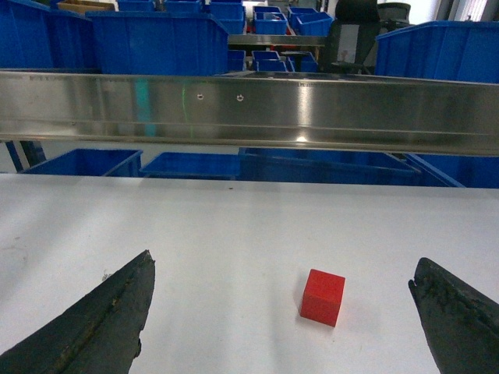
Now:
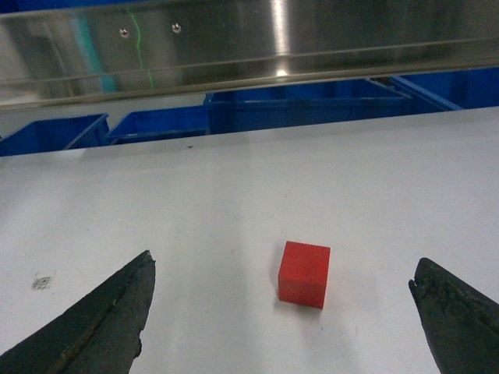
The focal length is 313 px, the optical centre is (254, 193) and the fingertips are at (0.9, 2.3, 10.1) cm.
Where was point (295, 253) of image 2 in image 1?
[317, 278]
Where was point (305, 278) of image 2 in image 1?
[324, 297]
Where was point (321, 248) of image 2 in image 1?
[338, 277]
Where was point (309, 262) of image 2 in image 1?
[328, 286]
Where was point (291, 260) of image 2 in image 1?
[313, 283]
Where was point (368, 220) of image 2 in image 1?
[377, 265]
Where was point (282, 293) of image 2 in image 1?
[303, 309]
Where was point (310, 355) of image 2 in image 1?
[323, 359]
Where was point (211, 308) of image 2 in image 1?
[245, 315]
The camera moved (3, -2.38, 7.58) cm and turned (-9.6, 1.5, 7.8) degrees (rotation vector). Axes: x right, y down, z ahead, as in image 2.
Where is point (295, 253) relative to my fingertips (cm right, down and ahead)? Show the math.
In image 1: (317, 278)
Lens distortion: small
Without the rotation = (317, 278) rotated by (9.6, -1.5, -7.8) degrees = (314, 215)
Parallax in y = 215 - 253 = -38 px
Pixels from centre = 215 - 193 = 22 px
Depth = (focal length · move down - pixels from centre · move ahead) / parallax = (313 · (-2.38) - 22 · 7.58) / (-38) = (-744.94 - 166.76) / (-38) = -911.7 / (-38) = 24.0 cm
Right of the camera = (x - centre x) · depth / focal length = (295 - 254) · 24.0 / 313 = 3.1 cm
Down from the camera = (y - centre y) · depth / focal length = (253 - 193) · 24.0 / 313 = 4.6 cm
Offset = (right, down, depth) - fingertips = (3.1, 4.6, 24.0) - (0.9, 2.3, 10.1) = (2.2, 2.3, 13.9) cm
Between the fingers? no
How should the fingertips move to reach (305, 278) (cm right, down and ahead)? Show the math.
In image 1: (324, 297)
Lens distortion: small
Without the rotation = (324, 297) rotated by (9.6, -1.5, -7.8) degrees = (322, 232)
Parallax in y = 232 - 278 = -46 px
Pixels from centre = 232 - 193 = 39 px
Depth = (focal length · move down - pixels from centre · move ahead) / parallax = (313 · (-2.38) - 39 · 7.58) / (-46) = (-744.94 - 295.62) / (-46) = -1040.56 / (-46) = 22.6 cm
Right of the camera = (x - centre x) · depth / focal length = (305 - 254) · 22.6 / 313 = 3.7 cm
Down from the camera = (y - centre y) · depth / focal length = (278 - 193) · 22.6 / 313 = 6.1 cm
Offset = (right, down, depth) - fingertips = (3.7, 6.1, 22.6) - (0.9, 2.3, 10.1) = (2.8, 3.8, 12.5) cm
Between the fingers? no
